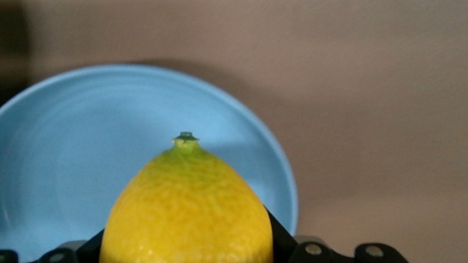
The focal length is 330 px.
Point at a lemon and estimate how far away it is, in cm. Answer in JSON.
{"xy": [188, 230], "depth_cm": 8.9}
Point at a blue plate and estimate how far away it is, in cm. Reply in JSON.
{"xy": [46, 167], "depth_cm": 19.7}
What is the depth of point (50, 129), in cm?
18.6
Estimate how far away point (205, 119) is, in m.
0.19
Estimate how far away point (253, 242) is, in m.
0.10
